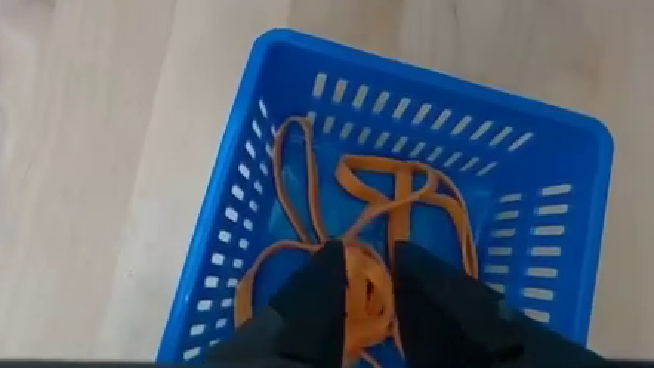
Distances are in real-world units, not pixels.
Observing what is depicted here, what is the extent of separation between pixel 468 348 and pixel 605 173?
0.105m

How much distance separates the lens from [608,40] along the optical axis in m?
0.218

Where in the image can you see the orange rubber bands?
[361, 263]

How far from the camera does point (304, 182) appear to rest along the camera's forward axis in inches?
7.39

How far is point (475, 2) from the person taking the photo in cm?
21.6

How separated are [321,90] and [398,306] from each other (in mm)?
84

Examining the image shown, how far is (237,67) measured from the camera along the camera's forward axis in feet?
0.652

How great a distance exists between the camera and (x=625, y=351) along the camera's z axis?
19.3 centimetres

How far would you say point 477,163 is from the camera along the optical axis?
0.181 meters

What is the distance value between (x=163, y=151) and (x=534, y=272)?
5.66 inches

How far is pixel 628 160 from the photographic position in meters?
0.209

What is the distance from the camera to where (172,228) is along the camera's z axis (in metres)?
0.185

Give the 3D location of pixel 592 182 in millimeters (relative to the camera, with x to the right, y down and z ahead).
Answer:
(81, 0, 144)

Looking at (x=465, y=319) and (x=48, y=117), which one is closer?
(x=465, y=319)

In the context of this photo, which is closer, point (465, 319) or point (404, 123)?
point (465, 319)

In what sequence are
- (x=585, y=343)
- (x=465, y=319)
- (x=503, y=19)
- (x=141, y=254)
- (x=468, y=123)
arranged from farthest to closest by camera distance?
1. (x=503, y=19)
2. (x=141, y=254)
3. (x=468, y=123)
4. (x=585, y=343)
5. (x=465, y=319)

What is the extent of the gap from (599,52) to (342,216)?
0.466 feet

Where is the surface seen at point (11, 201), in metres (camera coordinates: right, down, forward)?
(-0.120, 0.007, 0.180)
